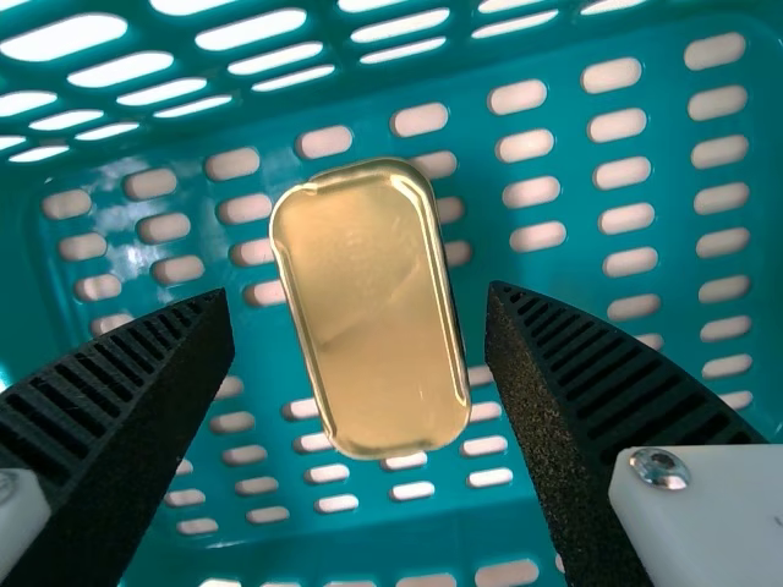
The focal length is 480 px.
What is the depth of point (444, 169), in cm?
18.5
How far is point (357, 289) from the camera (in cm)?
14.8
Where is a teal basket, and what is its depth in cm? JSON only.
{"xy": [596, 141], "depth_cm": 18.1}
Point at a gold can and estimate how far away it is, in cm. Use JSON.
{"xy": [355, 237], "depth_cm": 14.3}
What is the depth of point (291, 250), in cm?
14.5
